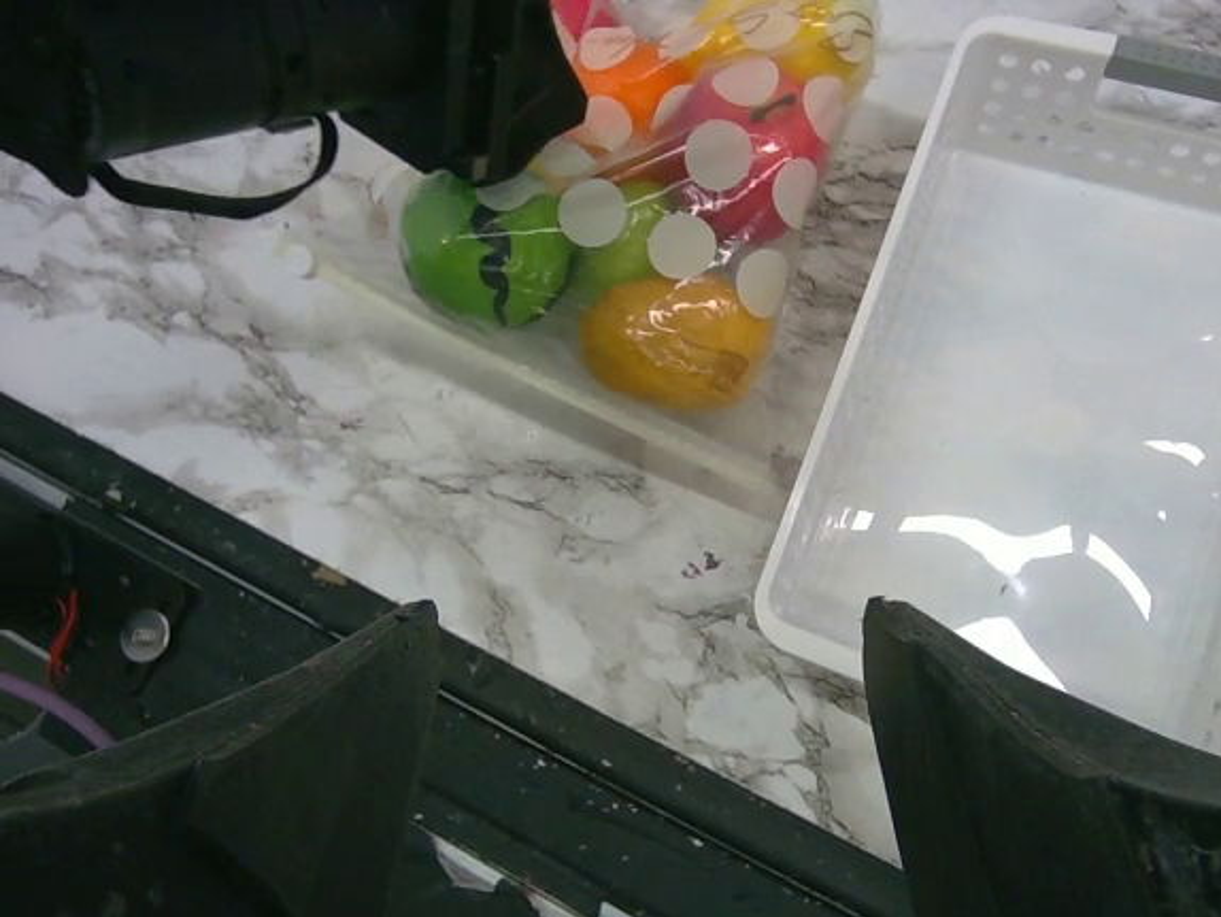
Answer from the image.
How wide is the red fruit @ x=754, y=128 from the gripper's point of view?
7.1 centimeters
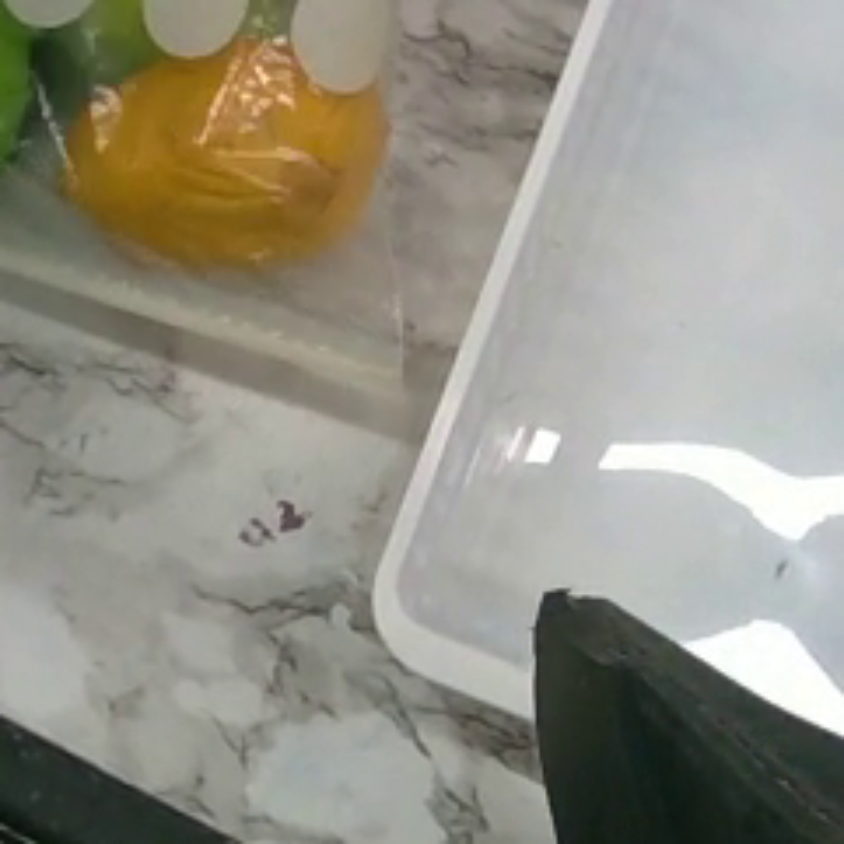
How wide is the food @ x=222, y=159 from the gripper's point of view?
6.0 centimeters
